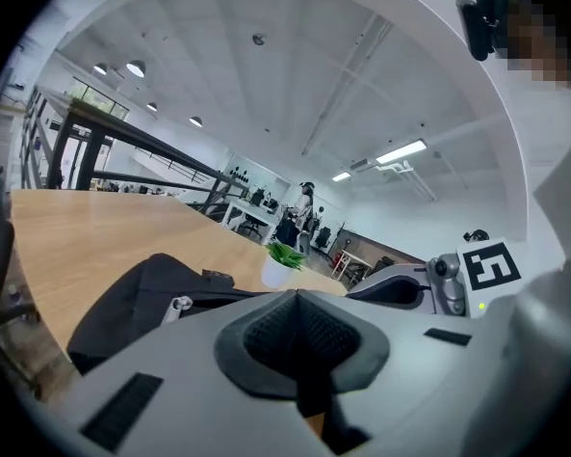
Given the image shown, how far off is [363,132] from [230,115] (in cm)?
530.2

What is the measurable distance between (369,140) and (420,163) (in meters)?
1.298

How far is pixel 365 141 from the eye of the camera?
9.588ft

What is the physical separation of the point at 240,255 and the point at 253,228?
3.144 metres

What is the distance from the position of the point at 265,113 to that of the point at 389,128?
392.6 centimetres

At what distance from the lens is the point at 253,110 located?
4.148 metres

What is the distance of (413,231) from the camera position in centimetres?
260.2

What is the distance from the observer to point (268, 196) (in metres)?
6.098

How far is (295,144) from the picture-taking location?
17.253 ft

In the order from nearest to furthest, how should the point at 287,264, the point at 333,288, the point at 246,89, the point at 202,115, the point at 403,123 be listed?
1. the point at 287,264
2. the point at 333,288
3. the point at 403,123
4. the point at 246,89
5. the point at 202,115

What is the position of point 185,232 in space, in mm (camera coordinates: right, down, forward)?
(-378, 20, 493)

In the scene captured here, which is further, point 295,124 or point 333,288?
point 295,124

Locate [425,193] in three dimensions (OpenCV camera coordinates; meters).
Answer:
(2.989, -0.720, 2.290)

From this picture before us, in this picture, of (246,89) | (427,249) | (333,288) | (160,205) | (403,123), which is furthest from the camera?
(246,89)

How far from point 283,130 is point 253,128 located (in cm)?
157.2

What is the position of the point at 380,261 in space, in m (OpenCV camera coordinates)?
(2.304, 0.839, 3.097)

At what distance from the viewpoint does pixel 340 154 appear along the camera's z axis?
4192 mm

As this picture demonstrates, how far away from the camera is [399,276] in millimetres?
146

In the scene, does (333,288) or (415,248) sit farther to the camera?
(415,248)

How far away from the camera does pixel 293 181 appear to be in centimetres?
570.2

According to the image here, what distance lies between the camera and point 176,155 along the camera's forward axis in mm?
766

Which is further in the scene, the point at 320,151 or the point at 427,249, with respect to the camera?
the point at 320,151

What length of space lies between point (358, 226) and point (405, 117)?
11.936ft
